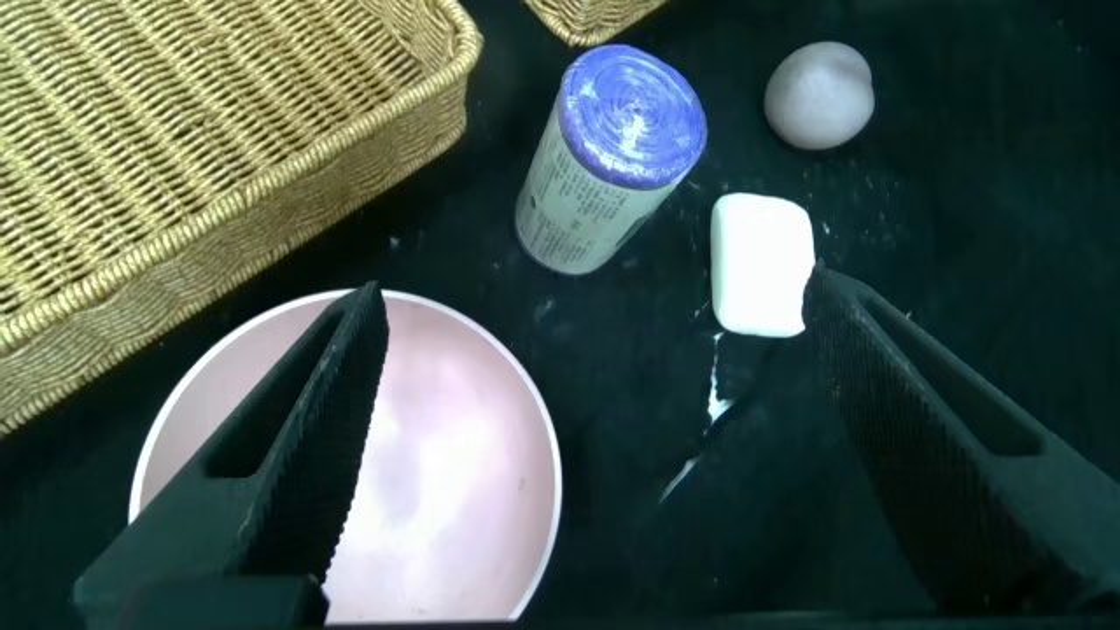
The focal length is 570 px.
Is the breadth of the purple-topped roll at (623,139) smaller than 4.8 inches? Yep.
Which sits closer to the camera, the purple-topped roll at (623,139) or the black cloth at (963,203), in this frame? The purple-topped roll is in front.
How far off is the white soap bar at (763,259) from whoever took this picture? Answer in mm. 333 millimeters from the camera.
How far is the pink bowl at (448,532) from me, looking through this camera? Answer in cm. The camera is 26.7 centimeters from the pink bowl at (448,532).
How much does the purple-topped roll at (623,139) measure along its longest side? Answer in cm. I'd say 11.7 centimeters.
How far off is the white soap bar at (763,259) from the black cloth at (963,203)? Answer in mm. 198 millimeters or so.
